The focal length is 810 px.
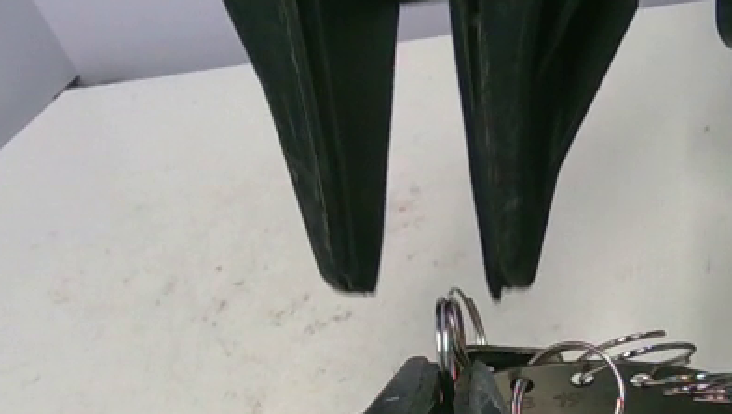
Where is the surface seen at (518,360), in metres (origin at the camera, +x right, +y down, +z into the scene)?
(0.030, 0.030, 0.151)

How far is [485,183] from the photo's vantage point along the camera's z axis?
0.475ft

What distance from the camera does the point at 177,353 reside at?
1.660ft

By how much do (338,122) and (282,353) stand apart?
0.340 meters

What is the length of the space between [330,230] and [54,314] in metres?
0.488

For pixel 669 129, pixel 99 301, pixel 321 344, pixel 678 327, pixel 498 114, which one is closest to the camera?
pixel 498 114

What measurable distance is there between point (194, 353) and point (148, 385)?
0.105ft

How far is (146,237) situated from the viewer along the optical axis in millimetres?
635

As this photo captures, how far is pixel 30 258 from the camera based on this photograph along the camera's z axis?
66.8 cm

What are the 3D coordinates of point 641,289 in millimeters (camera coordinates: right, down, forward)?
(148, 44, 416)

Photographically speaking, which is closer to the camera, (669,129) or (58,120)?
(669,129)

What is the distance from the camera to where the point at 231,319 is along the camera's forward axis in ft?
1.692

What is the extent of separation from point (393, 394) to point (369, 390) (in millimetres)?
312

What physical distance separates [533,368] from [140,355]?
1.357ft

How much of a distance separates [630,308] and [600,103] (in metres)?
0.216

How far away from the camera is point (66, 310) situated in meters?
0.587

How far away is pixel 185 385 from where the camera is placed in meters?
0.480

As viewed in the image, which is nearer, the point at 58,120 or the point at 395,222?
the point at 395,222

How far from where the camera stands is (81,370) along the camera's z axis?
1.723 feet

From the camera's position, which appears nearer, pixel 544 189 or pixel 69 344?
pixel 544 189

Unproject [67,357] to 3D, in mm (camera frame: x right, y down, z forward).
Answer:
(-190, 98, 542)

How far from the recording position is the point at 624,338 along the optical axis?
14.95 inches

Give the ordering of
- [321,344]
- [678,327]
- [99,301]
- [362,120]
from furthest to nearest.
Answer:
[99,301], [321,344], [678,327], [362,120]
